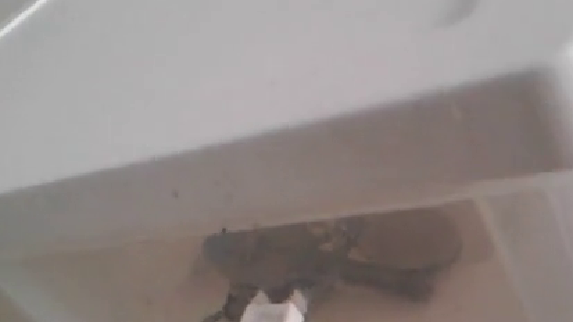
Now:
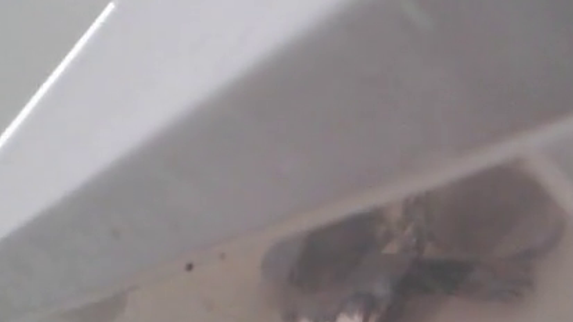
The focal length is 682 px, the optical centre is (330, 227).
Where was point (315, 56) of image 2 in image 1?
[388, 112]
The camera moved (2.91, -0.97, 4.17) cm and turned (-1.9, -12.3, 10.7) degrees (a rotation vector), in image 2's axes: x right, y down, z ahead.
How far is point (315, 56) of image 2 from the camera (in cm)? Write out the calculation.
Same point in image 1: (388, 112)
Lens distortion: small
Without the rotation = (388, 112) rotated by (1.9, 12.3, -10.7) degrees = (514, 60)
Shift in x = 514 - 315 = 199 px
Pixels from centre = 514 - 330 = 184 px
Depth = (focal length · move right - pixels from centre · move ahead) / shift = (682 · 2.91 - 184 · 4.17) / 199 = (1984.62 - 767.28) / 199 = 1217.34 / 199 = 6.1 cm
